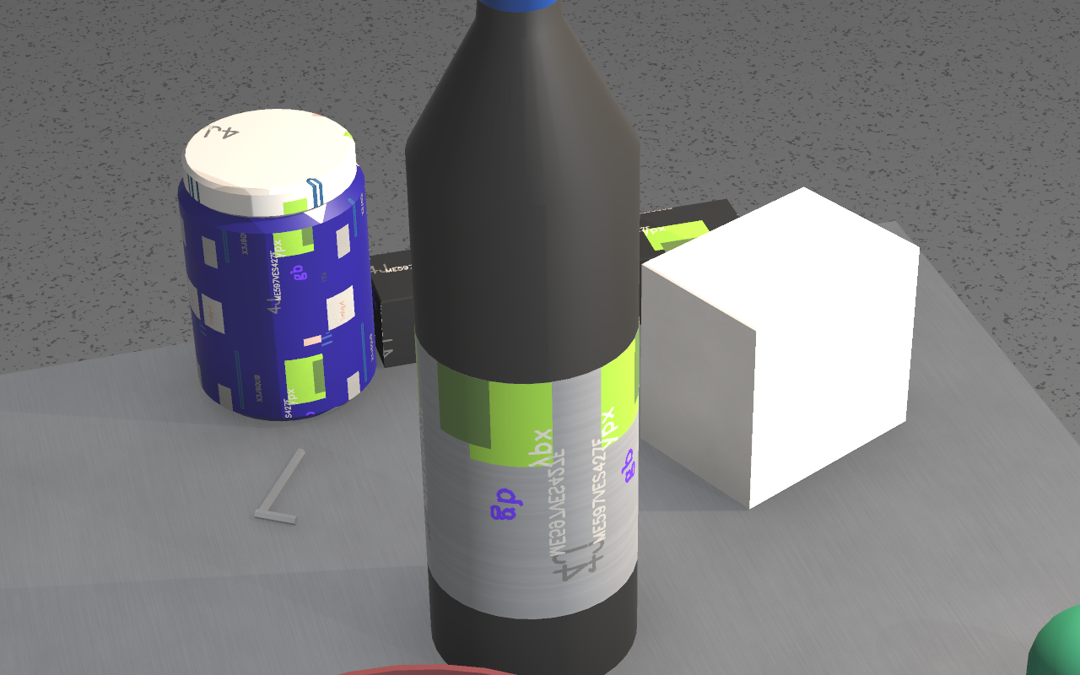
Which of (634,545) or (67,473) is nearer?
(634,545)

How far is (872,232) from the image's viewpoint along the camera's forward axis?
1.111 metres

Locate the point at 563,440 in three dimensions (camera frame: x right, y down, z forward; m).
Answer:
(0.009, 0.039, 0.932)

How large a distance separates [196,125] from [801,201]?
2051mm

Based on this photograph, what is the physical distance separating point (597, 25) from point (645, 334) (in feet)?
7.363

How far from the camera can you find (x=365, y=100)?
10.321ft

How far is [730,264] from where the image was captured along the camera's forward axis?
109.0cm

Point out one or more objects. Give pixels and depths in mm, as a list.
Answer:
- box (776,344): 1060 mm

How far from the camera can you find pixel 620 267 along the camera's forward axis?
0.908 meters

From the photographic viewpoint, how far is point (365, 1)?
3.392 meters

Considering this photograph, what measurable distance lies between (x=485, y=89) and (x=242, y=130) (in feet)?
0.966

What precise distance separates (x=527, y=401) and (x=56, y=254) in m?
2.006

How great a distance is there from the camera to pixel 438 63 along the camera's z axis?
323.0cm

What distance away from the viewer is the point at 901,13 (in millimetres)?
3332

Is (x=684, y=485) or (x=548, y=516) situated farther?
(x=684, y=485)

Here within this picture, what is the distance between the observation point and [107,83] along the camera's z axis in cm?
319.9

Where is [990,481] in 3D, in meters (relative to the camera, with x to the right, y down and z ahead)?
(0.207, 0.066, 1.115)

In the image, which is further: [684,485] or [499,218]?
[684,485]
